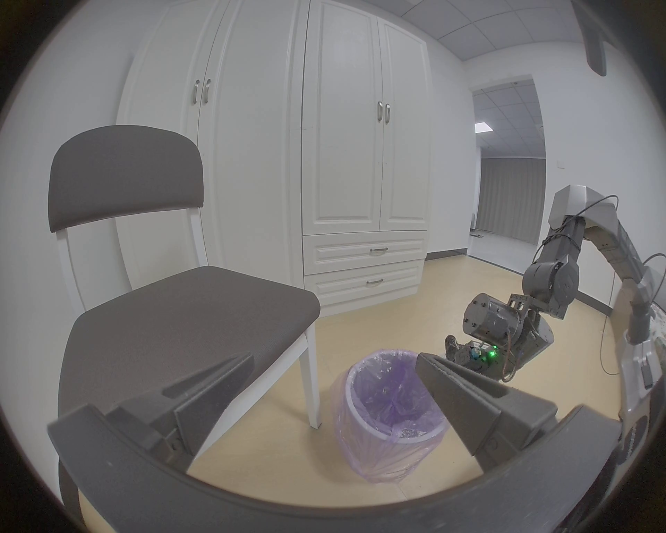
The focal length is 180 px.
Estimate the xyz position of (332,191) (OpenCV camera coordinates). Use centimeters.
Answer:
(0.1, -33.1, 74.3)

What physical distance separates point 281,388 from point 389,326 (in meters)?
0.587

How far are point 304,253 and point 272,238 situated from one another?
153 mm

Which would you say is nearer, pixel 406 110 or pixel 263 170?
pixel 263 170

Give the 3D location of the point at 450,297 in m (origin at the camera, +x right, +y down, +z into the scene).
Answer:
(0.835, 0.214, 1.129)

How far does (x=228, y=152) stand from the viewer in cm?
53.7

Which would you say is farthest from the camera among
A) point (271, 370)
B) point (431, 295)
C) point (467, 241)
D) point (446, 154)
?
point (467, 241)

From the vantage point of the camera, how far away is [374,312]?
3.280 ft

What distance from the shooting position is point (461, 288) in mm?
1258

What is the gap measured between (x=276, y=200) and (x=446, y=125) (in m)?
2.140

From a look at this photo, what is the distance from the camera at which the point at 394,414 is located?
33.7 cm

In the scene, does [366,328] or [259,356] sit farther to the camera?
[366,328]

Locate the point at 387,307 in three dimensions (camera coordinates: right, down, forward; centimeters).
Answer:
(33.0, 24.2, 104.3)

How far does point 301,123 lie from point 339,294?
81.1cm

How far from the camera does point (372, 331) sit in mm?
841

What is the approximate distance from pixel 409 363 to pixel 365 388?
12.4 cm

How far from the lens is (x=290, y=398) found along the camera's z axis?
1.638 feet

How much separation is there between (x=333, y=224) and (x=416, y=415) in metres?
0.739

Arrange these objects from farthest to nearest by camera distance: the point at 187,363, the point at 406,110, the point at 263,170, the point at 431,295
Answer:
the point at 431,295 > the point at 406,110 > the point at 263,170 > the point at 187,363

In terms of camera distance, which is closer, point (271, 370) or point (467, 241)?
point (271, 370)

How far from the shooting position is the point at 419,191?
0.916 meters

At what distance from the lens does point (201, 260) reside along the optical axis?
0.426 m

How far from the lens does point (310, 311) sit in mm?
248
